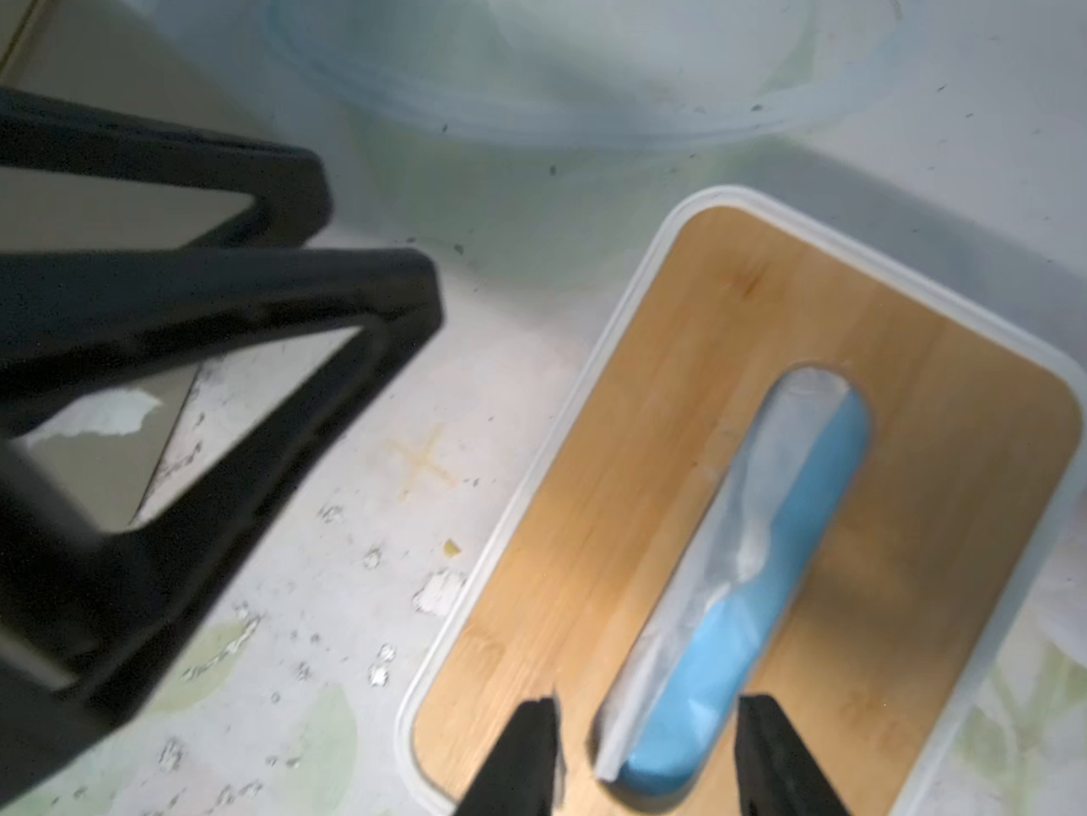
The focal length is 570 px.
1. Suppose the picture is rotated 270 degrees clockwise. Is the tissue paper located at column 759, row 572 then in the bottom or top half?
Top.
2. Pushing it away from the image centre, which direction does the tissue paper located at column 759, row 572 go: left or right?
Right.
